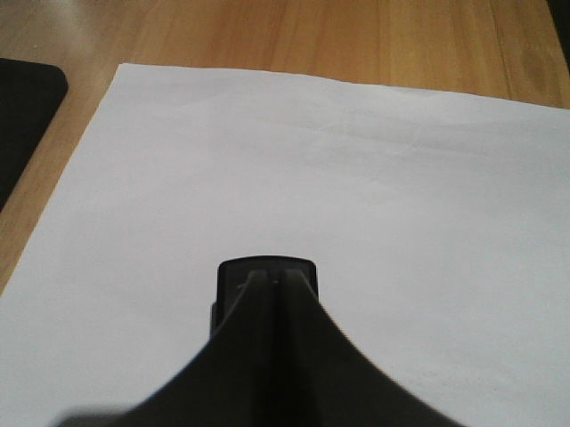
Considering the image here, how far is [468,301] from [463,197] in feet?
0.175

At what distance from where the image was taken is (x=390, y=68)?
271 millimetres

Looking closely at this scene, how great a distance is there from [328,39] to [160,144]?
12.8 cm

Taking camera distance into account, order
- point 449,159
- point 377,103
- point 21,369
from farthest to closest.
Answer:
point 377,103
point 449,159
point 21,369

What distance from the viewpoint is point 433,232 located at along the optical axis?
213mm

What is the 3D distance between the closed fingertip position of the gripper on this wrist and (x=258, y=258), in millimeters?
37

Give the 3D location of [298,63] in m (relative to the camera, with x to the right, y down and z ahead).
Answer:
(0.016, -0.081, 0.274)

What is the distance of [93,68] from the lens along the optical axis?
10.79 inches

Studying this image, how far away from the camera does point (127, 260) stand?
208mm

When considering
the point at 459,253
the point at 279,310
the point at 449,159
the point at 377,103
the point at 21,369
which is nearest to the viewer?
the point at 279,310

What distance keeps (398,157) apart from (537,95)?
0.324ft

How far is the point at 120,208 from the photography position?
0.728 feet

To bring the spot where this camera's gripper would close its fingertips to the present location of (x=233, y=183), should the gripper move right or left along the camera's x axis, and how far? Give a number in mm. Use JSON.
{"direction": "left", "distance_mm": 21}

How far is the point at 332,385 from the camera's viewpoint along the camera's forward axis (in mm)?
66

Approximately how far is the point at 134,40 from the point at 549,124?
0.255 m

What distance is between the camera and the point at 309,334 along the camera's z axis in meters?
0.085

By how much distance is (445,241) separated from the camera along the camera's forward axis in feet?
0.690

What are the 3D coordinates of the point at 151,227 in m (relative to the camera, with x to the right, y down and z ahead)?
(-0.060, 0.016, 0.216)

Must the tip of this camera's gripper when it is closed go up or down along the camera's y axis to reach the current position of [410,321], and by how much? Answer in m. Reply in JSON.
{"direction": "down", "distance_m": 0.026}

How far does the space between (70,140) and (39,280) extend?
0.265 feet

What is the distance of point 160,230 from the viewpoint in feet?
0.706

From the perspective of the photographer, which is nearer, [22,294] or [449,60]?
[22,294]

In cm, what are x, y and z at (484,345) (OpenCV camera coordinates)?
(8.9, 6.4, 18.7)

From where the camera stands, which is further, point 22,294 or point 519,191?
point 519,191

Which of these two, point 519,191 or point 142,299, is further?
point 519,191

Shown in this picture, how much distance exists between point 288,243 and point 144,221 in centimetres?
7.2

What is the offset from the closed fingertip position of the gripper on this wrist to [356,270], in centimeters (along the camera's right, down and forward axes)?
(3.8, 0.6, 8.3)
